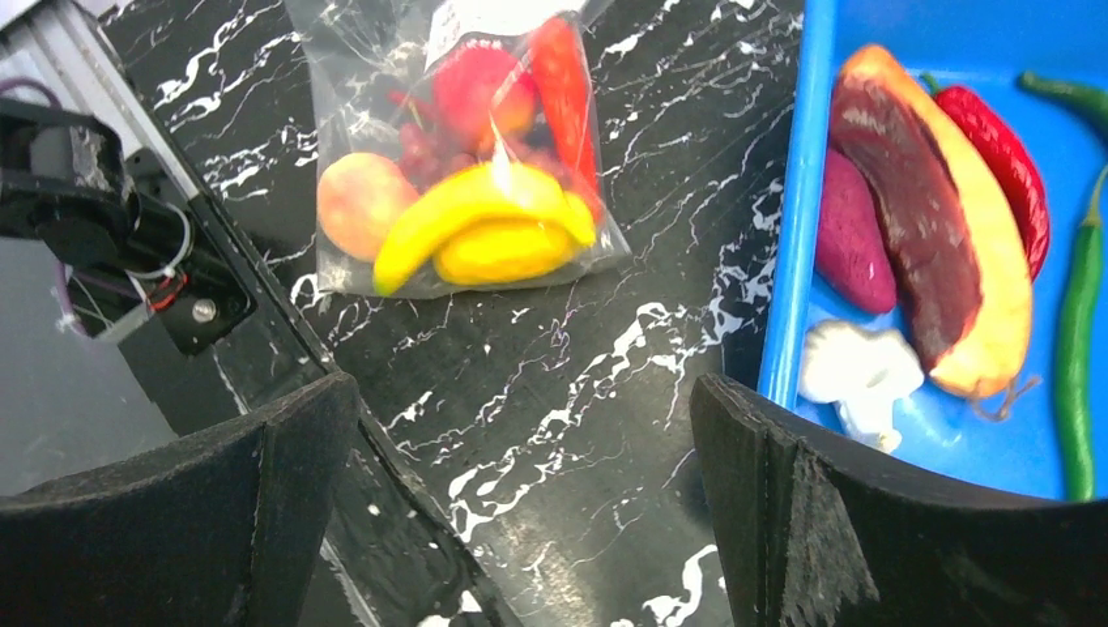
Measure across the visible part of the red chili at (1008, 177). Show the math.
Physical span ≈ 12.4 cm
Endpoints: (959, 86), (1047, 248)
Apparent span = √((1047 − 959)² + (248 − 86)²) = 184 px
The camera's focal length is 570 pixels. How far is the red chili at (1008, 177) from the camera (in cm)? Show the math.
Depth = focal length × physical span / apparent span = 570 × 12.4 / 184 = 38.4 cm
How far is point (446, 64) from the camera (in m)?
0.383
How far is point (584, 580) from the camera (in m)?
0.373
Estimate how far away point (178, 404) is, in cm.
44.0
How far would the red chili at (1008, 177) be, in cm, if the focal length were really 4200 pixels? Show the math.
Depth = focal length × physical span / apparent span = 4200 × 12.4 / 184 = 283.0 cm
